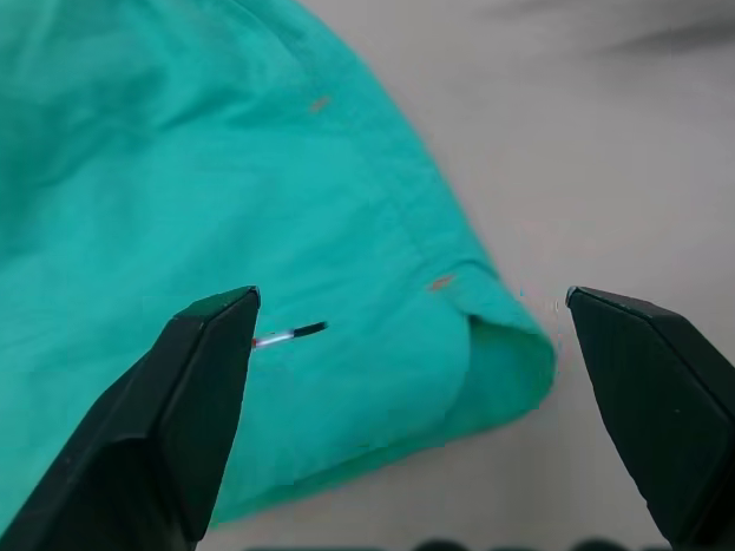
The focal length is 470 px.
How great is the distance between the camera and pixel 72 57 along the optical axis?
0.675 ft

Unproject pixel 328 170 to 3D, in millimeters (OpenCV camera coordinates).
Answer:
(-17, -44, 197)

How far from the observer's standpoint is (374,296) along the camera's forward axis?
165mm

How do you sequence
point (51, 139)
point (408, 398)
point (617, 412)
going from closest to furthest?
point (617, 412)
point (408, 398)
point (51, 139)

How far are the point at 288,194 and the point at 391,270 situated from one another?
0.183ft

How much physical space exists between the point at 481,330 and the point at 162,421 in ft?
0.376

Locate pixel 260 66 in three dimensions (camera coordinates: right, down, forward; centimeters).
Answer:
(-5.3, -10.3, 22.8)

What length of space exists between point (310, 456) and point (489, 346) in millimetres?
66

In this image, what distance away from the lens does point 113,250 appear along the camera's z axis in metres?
0.174

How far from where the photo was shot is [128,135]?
20.5cm

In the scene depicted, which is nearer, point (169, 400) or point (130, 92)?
point (169, 400)

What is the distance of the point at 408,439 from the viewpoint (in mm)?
138

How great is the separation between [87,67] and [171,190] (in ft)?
0.249

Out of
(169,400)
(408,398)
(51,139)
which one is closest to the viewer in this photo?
(169,400)

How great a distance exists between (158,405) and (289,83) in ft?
0.639

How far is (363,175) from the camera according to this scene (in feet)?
0.639

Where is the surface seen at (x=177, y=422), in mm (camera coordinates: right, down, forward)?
(-26, 20, 62)

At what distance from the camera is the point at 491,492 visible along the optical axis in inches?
5.04

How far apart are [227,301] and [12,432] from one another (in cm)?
10.0

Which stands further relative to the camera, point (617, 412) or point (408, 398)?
point (408, 398)

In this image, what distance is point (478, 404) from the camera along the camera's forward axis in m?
0.144

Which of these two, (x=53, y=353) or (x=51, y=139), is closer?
(x=53, y=353)

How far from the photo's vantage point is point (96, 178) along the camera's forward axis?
0.192 m
